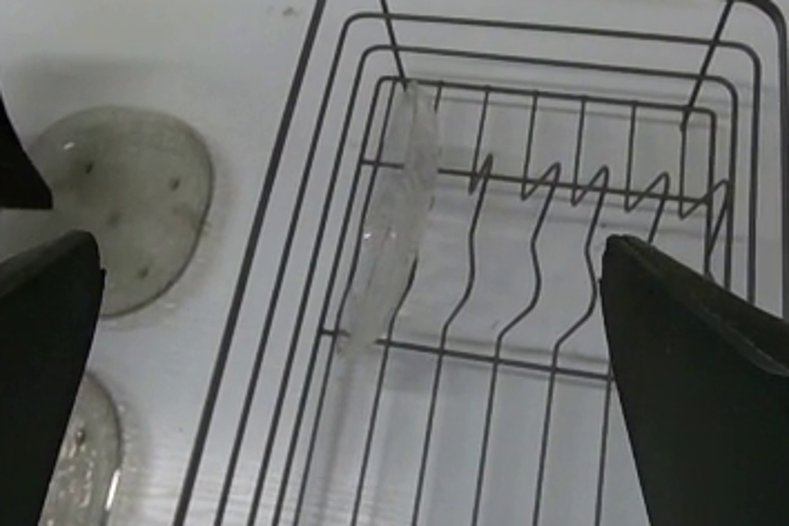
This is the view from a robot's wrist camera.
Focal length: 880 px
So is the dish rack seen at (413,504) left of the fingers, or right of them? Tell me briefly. Right, as far as I can tell.
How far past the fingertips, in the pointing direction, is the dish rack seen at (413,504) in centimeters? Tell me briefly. 7.0cm.
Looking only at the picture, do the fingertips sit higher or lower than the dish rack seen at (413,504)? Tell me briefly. The fingertips are higher in the picture.
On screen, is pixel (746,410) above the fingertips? No.
